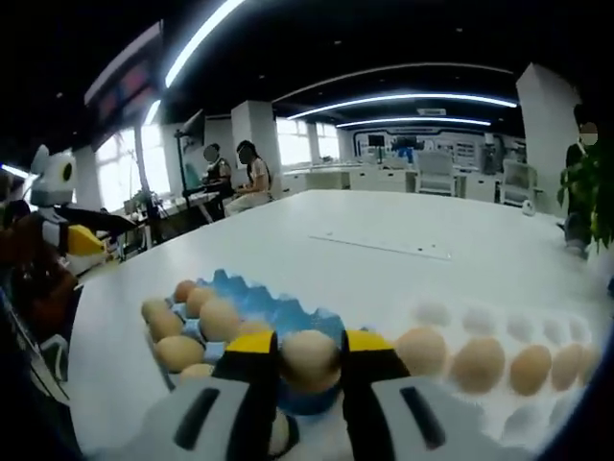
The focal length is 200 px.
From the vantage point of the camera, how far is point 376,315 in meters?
0.201

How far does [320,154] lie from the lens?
6101 mm

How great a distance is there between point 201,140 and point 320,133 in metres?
5.459

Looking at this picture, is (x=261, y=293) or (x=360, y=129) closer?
(x=261, y=293)

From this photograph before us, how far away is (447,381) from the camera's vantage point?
0.084 m

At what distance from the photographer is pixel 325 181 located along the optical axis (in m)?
3.427

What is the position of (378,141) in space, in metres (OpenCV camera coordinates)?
(1.927, -2.696, 4.956)

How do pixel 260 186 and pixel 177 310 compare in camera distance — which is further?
pixel 260 186

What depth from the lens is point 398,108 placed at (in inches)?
194.56

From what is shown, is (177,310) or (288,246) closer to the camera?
(177,310)

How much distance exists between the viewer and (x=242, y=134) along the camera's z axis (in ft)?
12.348

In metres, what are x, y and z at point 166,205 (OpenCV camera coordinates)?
(-1.702, -0.389, 1.930)

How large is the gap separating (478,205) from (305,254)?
700 millimetres

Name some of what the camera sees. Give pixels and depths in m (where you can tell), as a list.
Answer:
- wide white counter (384, 269): 0.285 m
- pale brown egg (309, 357): 0.088 m
- blue moulded egg tray (256, 296): 0.219 m
- white dimpled tray (508, 331)

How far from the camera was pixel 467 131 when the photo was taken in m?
4.230

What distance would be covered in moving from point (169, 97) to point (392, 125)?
6479 mm

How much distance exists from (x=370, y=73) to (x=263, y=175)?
304.8cm

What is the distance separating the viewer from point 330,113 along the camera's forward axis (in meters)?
5.532
